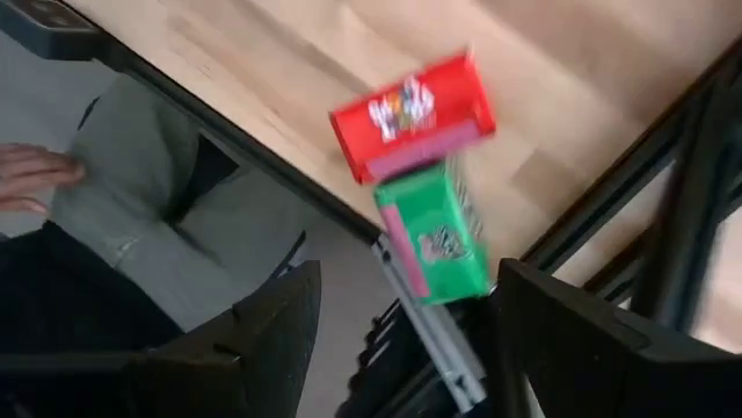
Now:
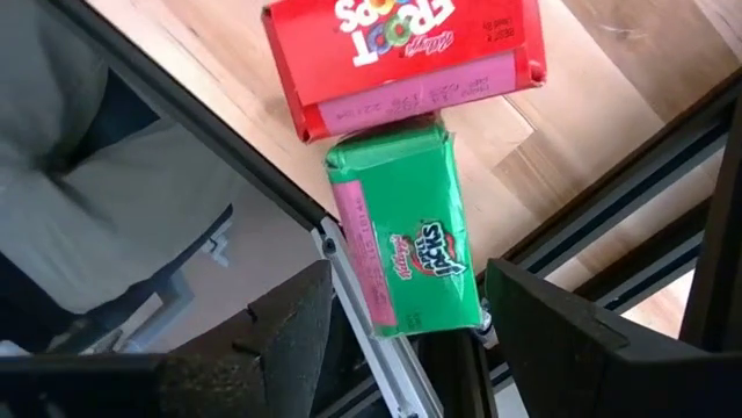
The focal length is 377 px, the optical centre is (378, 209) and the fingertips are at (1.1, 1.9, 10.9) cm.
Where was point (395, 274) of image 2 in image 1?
[424, 261]
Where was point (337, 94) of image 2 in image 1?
[376, 157]
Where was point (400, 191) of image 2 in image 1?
[421, 207]
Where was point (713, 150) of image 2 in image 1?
[672, 156]
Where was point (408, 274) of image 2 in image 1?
[433, 261]
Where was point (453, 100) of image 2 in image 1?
[443, 151]
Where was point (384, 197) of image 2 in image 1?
[412, 214]
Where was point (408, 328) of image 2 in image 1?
[438, 297]
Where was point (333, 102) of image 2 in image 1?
[374, 161]
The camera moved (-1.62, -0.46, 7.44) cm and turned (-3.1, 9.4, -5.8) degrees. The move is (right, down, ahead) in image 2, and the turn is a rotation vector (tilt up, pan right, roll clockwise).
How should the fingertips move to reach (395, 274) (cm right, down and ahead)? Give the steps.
Match in image 1: (424, 261)
Lens distortion: small
Corrected for the turn = (424, 261) rotated by (3.1, -9.4, 5.8) degrees = (358, 241)
Disparity in x = 358 − 395 = -37 px
Pixels from centre = 358 − 378 = -20 px
Depth = (focal length × move right − pixels from centre × move ahead) / disparity = (377 × (-1.62) − (-20) × 7.44) / (-37) = (-610.74 − (-148.8)) / (-37) = -461.94 / (-37) = 12.5 cm
Right of the camera = (x − centre x) × depth / focal length = (395 − 378) × 12.5 / 377 = 0.6 cm
Down from the camera = (y − centre y) × depth / focal length = (274 − 209) × 12.5 / 377 = 2.2 cm
From the fingertips = (right, down, depth) − fingertips = (0.6, 2.2, 12.5) − (1.1, 1.9, 10.9) = (-0.5, 0.3, 1.6) cm
Between the fingers? maybe
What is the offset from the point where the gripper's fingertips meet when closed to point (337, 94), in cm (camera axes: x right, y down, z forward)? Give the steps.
Match in image 1: (376, 157)
Lens distortion: small
Corrected for the turn = (376, 157) rotated by (3.1, -9.4, 5.8) degrees = (320, 132)
Disparity in y = 132 − 94 = 38 px
Pixels from centre = 132 − 209 = -77 px
Depth = (focal length × move down − pixels from centre × move ahead) / disparity = (377 × (-0.46) − (-77) × 7.44) / 38 = (-173.42 − (-572.88)) / 38 = 399.46 / 38 = 10.5 cm
Right of the camera = (x − centre x) × depth / focal length = (337 − 378) × 10.5 / 377 = -1.1 cm
Down from the camera = (y − centre y) × depth / focal length = (94 − 209) × 10.5 / 377 = -3.2 cm
From the fingertips = (right, down, depth) − fingertips = (-1.1, -3.2, 10.5) − (1.1, 1.9, 10.9) = (-2.2, -5.1, -0.4) cm
Between the fingers? no
